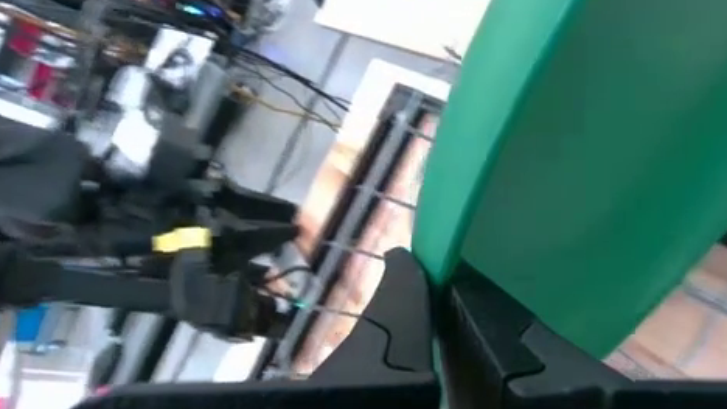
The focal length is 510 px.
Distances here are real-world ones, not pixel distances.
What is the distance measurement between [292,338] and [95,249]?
416 mm

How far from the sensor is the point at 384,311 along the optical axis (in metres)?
0.077

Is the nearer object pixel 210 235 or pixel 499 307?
pixel 499 307

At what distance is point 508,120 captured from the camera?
7.6 centimetres

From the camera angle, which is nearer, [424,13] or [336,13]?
[424,13]

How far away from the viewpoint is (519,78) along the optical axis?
0.241 feet

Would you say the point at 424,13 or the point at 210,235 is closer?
the point at 210,235

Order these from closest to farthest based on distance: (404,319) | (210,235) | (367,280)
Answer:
(404,319)
(210,235)
(367,280)

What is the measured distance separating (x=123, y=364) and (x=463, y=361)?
112.4cm

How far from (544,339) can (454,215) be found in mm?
27

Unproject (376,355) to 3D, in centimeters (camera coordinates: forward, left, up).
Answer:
(6.4, -0.2, -1.9)

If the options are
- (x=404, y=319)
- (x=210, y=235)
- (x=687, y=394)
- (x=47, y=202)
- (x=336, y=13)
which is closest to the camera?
(x=687, y=394)

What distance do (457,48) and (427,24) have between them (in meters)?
0.097

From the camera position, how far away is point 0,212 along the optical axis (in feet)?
1.043

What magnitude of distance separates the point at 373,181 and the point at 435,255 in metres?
0.634

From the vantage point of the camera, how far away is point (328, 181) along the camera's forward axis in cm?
80.6

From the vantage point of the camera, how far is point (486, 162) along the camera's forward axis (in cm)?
8.0

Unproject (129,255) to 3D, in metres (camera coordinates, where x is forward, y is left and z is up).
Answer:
(0.401, 0.180, -0.040)

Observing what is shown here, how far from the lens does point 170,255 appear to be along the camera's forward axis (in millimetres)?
393

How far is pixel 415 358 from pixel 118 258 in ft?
1.279

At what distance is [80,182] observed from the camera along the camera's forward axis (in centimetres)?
35.1

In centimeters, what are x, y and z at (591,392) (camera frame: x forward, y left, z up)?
(4.1, -1.9, -1.6)

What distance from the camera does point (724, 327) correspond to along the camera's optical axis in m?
0.336
